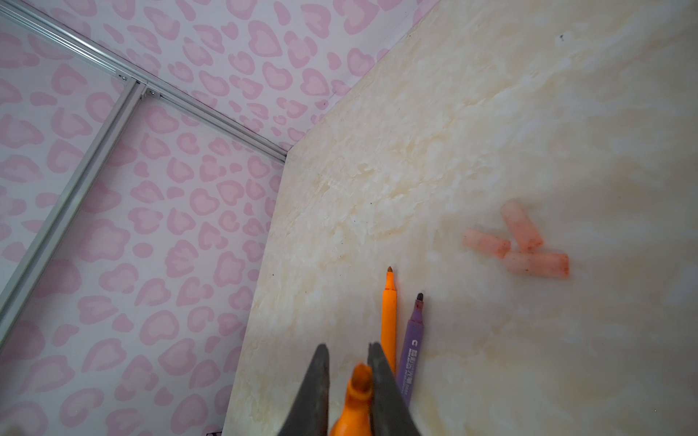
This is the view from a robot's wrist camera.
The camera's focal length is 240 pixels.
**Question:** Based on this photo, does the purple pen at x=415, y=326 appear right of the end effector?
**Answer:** Yes.

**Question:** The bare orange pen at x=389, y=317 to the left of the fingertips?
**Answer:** No.

